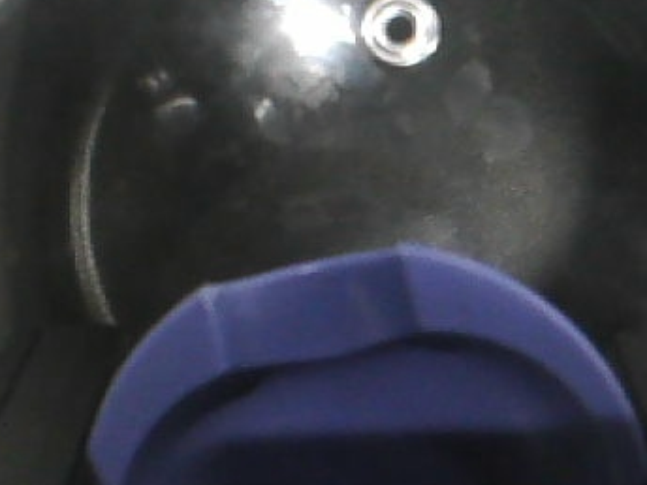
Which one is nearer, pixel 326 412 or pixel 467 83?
pixel 326 412

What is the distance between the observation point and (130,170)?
0.24 meters

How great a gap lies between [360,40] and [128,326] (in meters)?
0.10

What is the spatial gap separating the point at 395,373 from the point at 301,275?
0.50 inches

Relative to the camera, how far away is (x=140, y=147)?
9.21 inches

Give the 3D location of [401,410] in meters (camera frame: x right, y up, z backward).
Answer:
(0.007, -0.016, -0.086)

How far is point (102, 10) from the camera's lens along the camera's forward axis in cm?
17.6

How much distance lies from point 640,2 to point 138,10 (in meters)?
0.10

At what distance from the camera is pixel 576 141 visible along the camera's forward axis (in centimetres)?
22.8

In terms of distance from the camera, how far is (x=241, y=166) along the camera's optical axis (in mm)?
235

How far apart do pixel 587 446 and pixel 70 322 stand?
0.17 metres

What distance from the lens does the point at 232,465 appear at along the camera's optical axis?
0.09 meters

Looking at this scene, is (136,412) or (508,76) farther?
(508,76)

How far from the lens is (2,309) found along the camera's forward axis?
0.20 metres

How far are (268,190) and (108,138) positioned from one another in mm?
42

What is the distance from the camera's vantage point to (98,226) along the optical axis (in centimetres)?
24.0

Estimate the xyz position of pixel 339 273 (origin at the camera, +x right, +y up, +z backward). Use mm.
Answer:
(1, -3, -83)

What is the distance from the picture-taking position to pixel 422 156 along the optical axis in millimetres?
232

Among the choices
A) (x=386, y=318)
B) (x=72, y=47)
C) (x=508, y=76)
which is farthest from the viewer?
(x=508, y=76)

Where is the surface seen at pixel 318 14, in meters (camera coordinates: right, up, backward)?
(-0.001, 0.055, -0.219)

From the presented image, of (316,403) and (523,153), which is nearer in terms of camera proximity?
(316,403)

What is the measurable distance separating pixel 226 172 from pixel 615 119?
0.320 ft

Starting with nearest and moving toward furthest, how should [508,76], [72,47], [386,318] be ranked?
[386,318] < [72,47] < [508,76]
